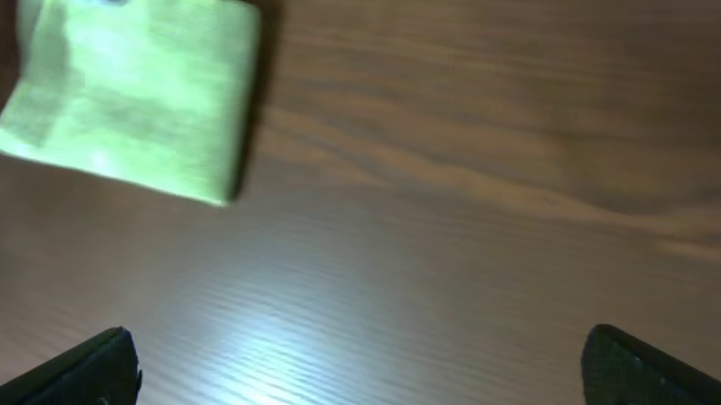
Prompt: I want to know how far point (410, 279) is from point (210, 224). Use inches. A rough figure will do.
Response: 5 inches

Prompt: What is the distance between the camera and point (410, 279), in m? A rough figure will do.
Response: 0.27 metres

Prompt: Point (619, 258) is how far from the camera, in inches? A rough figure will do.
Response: 9 inches

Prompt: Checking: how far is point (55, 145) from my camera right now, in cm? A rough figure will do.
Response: 28 centimetres

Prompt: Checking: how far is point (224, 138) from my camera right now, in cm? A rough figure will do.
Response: 27 centimetres

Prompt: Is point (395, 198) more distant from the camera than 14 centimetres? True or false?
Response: true

